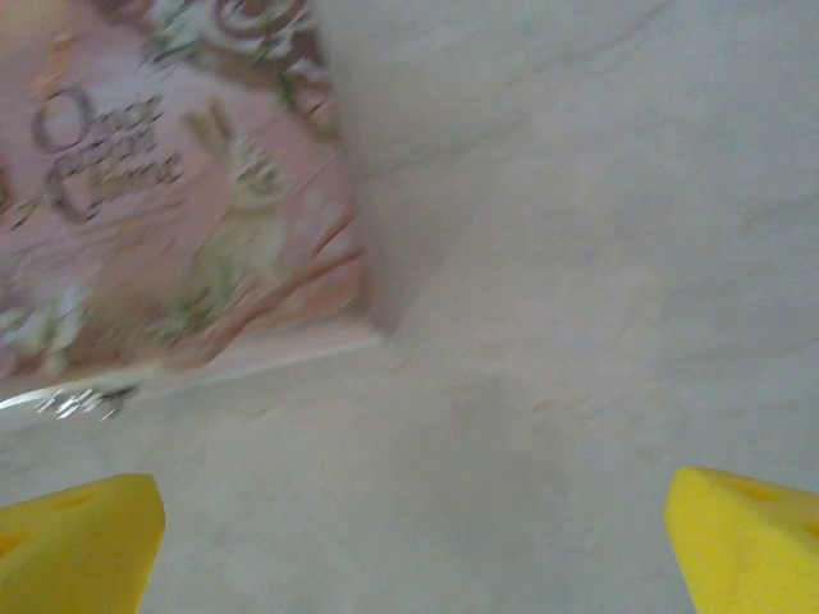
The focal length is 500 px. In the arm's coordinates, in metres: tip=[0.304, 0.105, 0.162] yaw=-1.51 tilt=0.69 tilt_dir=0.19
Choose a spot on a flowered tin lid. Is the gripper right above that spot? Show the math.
Flowered tin lid: at (177, 220)
Going straight down, the gripper lands at: (446, 453)
Gap right in the picture ≈ -0.093 m
Gap up in the picture ≈ 0.089 m
Picture right, in the arm's axes = (cos(yaw), sin(yaw)) = (cos(-1.51), sin(-1.51)) = (0.061, -0.998)
Picture up, in the arm's axes = (-sin(yaw), cos(yaw)) = (0.998, 0.061)
Move = gap right × picture right + gap up × picture up = -0.093 × (0.061, -0.998) + 0.089 × (0.998, 0.061) = (0.083, 0.098) m
Goal = tip + move = (0.304, 0.105) + (0.083, 0.098) = (0.387, 0.203) m
Distance to move = √(0.083² + 0.098²) = 0.128 m
Lined up (within 0.02 m)? 0.128 ≥ 0.02, so no
